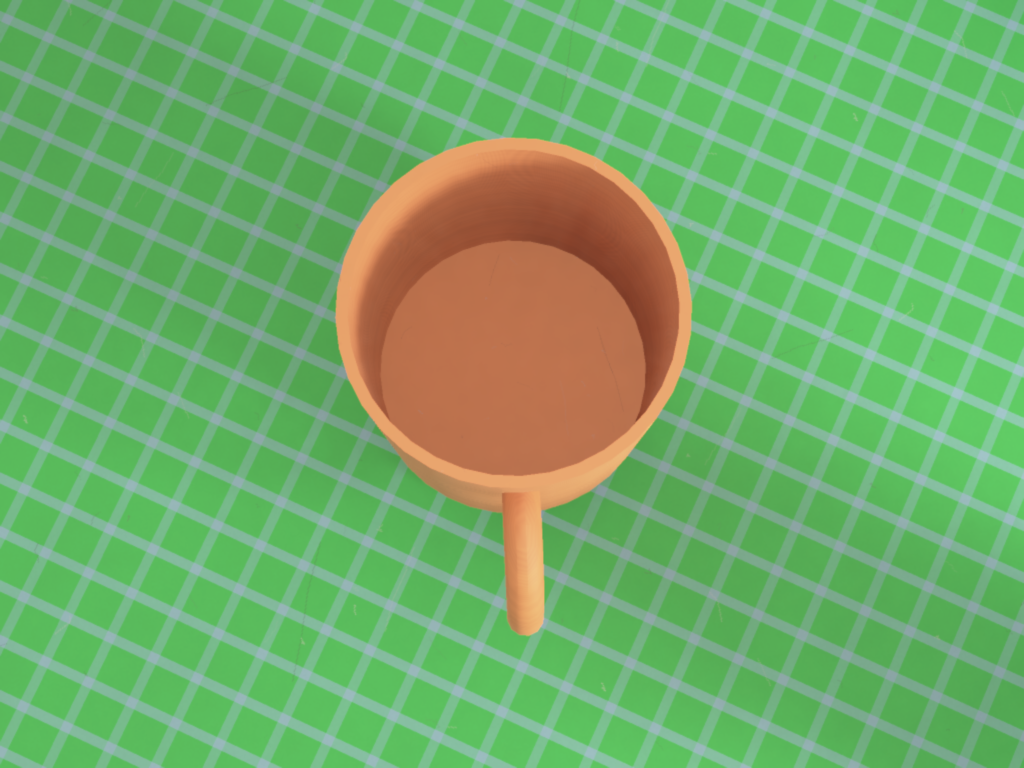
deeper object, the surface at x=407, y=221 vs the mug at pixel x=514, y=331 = The mug at pixel x=514, y=331
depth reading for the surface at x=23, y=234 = 20.2 inches
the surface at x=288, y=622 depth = 19.5 inches
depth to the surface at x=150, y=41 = 20.5 inches
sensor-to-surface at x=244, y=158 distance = 20.3 inches
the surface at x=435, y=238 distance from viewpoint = 18.7 inches
